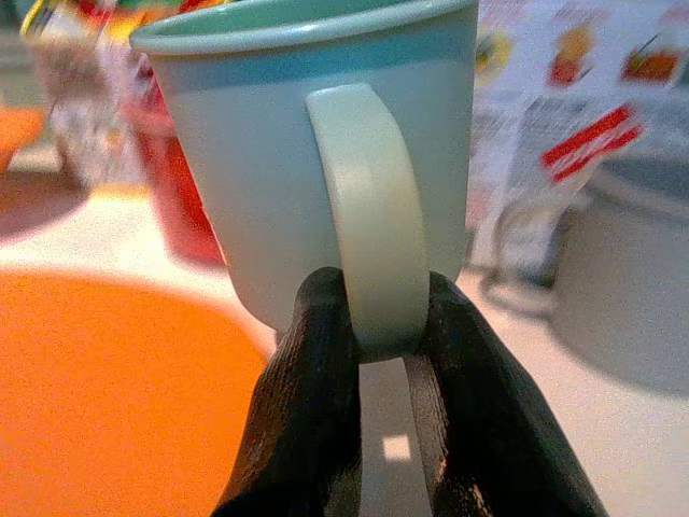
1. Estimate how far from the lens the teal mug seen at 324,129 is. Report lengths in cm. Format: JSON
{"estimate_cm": 7.4}
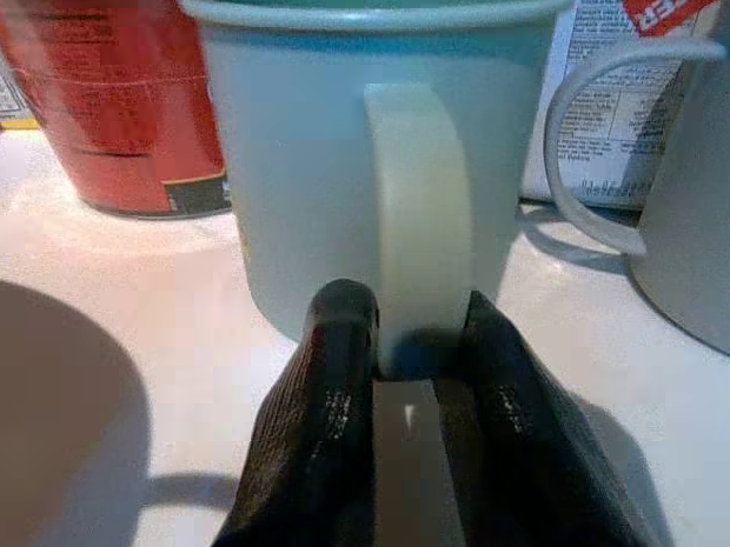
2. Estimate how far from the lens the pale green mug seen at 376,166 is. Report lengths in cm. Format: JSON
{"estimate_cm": 7.4}
